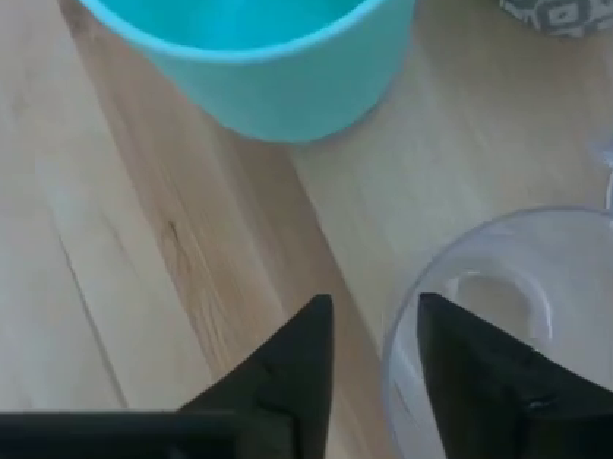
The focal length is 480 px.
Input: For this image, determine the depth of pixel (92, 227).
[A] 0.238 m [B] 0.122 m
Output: [A]
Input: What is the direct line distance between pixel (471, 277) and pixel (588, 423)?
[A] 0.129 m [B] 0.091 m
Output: [A]
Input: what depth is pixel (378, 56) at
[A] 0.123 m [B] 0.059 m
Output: [A]
